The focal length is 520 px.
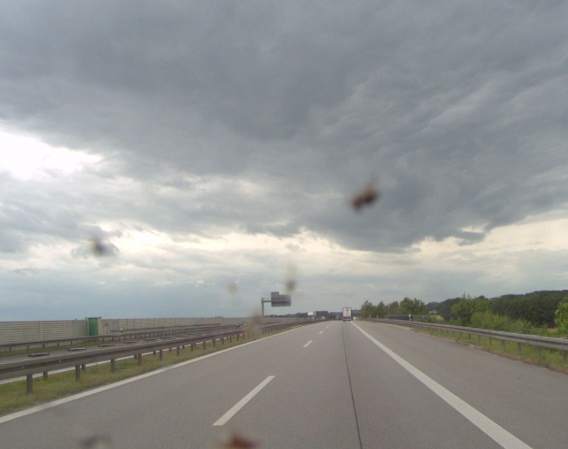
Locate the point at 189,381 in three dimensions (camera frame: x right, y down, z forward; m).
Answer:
(-2.27, 3.77, 12.48)

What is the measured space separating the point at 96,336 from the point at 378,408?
47018 mm

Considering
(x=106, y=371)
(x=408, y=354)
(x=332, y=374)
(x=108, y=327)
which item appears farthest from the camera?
(x=108, y=327)

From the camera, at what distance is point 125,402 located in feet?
31.2

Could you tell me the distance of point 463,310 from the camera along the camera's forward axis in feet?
137

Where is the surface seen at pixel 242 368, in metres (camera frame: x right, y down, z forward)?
(-1.17, 4.18, 14.92)

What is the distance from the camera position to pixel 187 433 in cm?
664

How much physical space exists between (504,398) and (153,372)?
32.7 ft

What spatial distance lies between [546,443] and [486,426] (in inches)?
41.7

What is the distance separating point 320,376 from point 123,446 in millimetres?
6993

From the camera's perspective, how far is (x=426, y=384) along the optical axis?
1041 cm

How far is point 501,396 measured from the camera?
8665 millimetres

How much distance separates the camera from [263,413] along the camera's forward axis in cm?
779

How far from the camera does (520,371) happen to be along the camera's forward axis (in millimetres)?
12144

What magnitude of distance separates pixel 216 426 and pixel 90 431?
173cm

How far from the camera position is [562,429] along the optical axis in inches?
237

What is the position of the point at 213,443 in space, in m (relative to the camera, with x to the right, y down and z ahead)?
(-0.83, 2.56, 5.95)

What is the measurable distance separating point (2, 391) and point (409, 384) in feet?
28.7

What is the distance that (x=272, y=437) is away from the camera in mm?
6223

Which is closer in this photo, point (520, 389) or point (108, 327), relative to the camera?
point (520, 389)

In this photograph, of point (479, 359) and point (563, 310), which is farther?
point (563, 310)

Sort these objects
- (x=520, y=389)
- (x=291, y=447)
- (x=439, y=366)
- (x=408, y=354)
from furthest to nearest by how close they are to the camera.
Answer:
(x=408, y=354), (x=439, y=366), (x=520, y=389), (x=291, y=447)

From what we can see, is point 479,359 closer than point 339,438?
No
